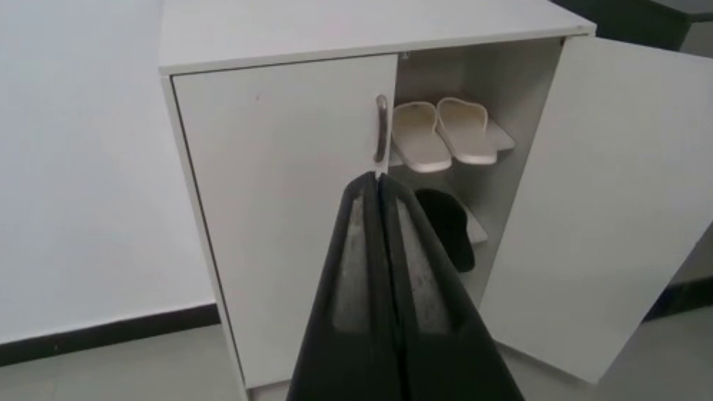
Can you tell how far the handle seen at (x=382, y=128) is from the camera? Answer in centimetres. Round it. 56
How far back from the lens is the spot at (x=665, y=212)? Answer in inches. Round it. 26
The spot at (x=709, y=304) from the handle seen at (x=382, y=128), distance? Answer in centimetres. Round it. 119
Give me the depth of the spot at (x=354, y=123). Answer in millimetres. 550
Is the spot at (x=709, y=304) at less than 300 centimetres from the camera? yes
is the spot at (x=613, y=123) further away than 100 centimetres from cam no
